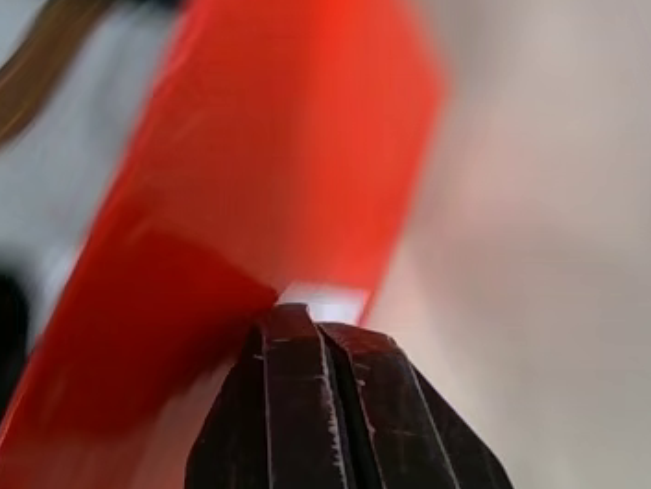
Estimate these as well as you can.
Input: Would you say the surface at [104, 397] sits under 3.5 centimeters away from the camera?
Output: no
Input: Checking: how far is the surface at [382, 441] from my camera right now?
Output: approximately 6.7 centimeters
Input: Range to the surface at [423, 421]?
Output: approximately 7.0 centimeters
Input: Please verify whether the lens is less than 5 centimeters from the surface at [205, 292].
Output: no
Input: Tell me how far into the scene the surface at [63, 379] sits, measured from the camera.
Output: approximately 7.4 centimeters
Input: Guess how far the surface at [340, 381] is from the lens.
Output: approximately 7.5 centimeters
